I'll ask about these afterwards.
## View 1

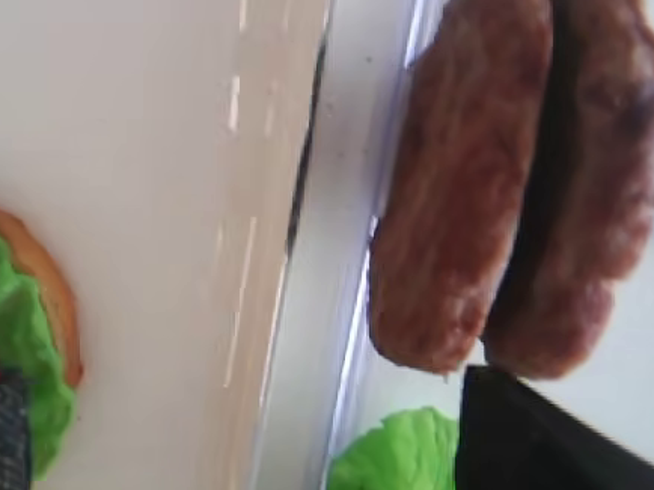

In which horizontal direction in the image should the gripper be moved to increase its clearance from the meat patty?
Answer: left
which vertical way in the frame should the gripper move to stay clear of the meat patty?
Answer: down
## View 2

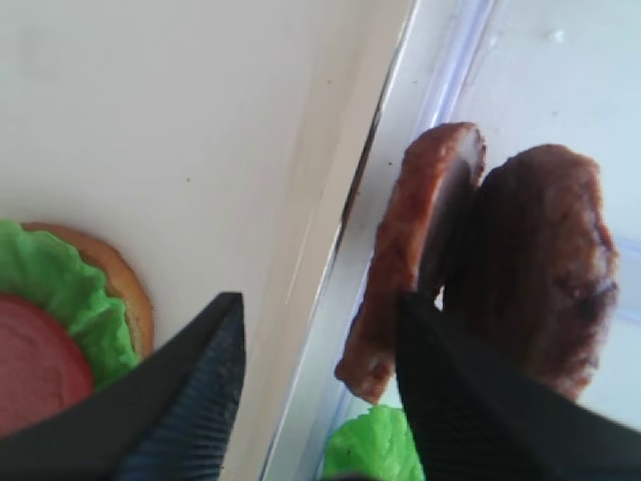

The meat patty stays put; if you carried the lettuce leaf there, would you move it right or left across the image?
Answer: right
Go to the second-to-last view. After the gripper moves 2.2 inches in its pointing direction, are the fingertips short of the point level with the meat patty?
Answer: No.
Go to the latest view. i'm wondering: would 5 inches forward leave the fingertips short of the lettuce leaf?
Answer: No.
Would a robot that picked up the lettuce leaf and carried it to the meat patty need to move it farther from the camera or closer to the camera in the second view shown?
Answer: closer
